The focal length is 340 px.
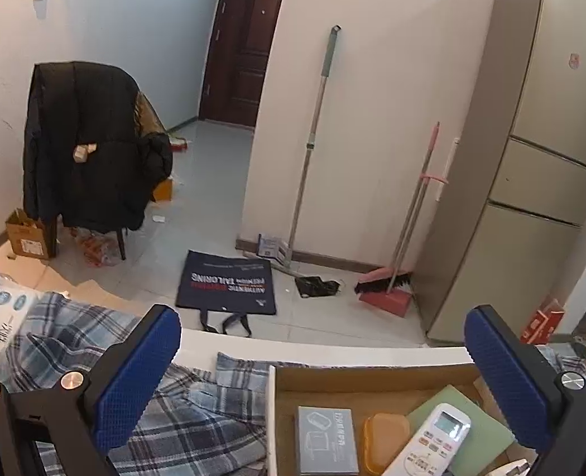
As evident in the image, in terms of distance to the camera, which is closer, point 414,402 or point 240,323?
point 414,402

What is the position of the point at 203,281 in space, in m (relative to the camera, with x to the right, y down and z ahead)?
(-0.409, 0.202, 1.532)

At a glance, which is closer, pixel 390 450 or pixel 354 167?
pixel 390 450

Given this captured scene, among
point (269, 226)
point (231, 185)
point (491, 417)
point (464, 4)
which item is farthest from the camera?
point (231, 185)

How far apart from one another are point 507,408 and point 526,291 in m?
1.511

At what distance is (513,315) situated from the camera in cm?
130.3

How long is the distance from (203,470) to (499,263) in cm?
131.2

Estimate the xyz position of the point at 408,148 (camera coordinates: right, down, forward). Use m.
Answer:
(0.529, -0.409, 1.471)

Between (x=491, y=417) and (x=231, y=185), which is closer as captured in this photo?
(x=491, y=417)

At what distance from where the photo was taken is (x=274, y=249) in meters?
1.752

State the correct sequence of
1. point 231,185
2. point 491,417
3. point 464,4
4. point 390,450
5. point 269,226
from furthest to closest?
point 231,185 → point 269,226 → point 464,4 → point 491,417 → point 390,450

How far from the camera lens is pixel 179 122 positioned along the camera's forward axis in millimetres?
3577

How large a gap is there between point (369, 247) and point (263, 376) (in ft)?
4.910

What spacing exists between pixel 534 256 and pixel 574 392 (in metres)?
1.426

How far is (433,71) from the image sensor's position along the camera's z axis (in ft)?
4.259

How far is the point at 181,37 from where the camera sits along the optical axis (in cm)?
286.9

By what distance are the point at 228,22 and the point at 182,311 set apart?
3562mm

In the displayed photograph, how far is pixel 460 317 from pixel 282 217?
97.4 cm

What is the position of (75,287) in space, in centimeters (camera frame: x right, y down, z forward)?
(-96.8, 23.6, 129.1)

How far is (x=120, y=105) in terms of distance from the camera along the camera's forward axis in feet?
3.548

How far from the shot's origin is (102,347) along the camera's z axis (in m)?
0.286

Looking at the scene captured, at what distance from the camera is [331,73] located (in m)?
1.364

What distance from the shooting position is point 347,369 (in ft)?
0.944
